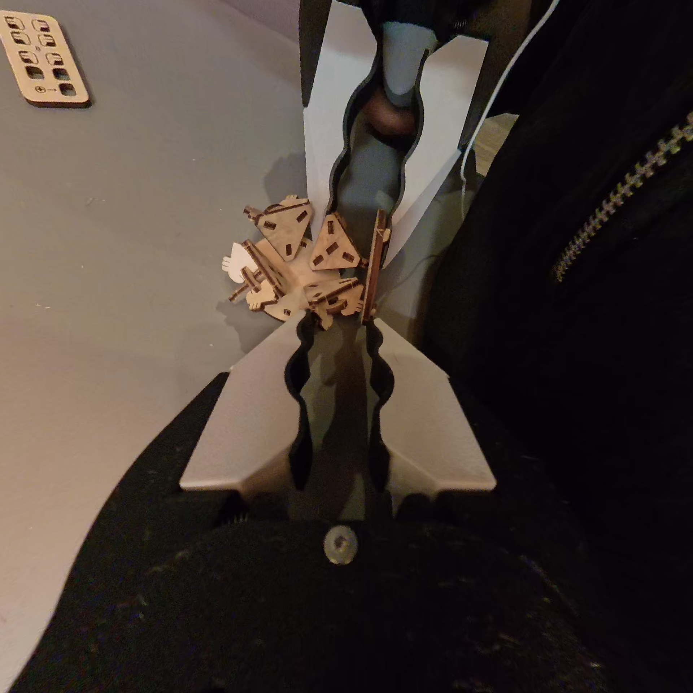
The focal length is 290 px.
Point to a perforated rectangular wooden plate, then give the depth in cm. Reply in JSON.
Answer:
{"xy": [43, 60], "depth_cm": 14.1}

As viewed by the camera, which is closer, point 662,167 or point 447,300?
point 662,167

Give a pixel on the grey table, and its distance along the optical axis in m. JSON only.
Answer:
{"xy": [131, 225], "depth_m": 0.139}

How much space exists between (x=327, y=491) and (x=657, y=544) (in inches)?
4.38

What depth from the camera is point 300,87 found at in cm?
20.7

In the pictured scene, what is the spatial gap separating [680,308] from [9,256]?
9.26 inches

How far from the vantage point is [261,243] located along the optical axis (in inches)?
5.87

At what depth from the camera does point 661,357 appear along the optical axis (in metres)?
0.09

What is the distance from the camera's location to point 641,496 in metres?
0.08

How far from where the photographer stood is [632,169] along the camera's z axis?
97 millimetres

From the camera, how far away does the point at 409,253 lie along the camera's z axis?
0.20 m

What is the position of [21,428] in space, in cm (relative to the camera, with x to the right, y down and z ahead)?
(-11.7, 3.0, 10.5)

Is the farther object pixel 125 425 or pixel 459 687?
pixel 125 425

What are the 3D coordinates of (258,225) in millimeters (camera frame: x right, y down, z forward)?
(-42, -57, 137)

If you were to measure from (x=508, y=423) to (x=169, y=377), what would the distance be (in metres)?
0.15

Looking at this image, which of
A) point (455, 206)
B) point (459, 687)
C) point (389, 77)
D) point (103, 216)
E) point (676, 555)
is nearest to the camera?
point (459, 687)

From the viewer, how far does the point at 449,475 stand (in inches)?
2.58

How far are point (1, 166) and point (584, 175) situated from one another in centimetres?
24.5

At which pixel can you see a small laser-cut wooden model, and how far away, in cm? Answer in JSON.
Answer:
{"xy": [296, 270], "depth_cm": 15.2}

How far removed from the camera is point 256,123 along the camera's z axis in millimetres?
184
